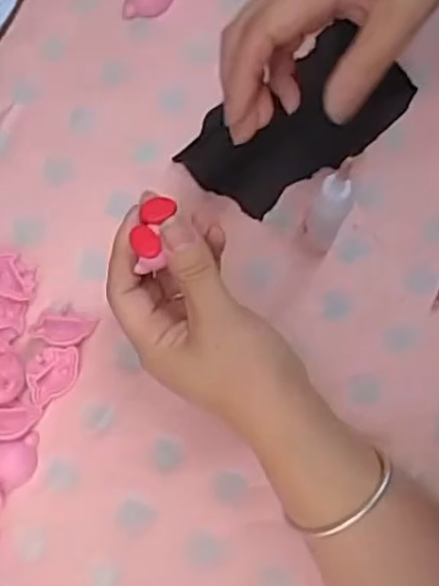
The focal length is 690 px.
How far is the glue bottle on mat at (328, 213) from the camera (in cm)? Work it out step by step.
Edges: (354, 159), (309, 249)
Actual size ≈ 5.5 cm
Apparent size = sqrt((354 - 309)^2 + (249 - 159)^2) = 101 px
Depth = focal length * actual size / apparent size = 690 * 5.5 / 101 = 37.6 cm
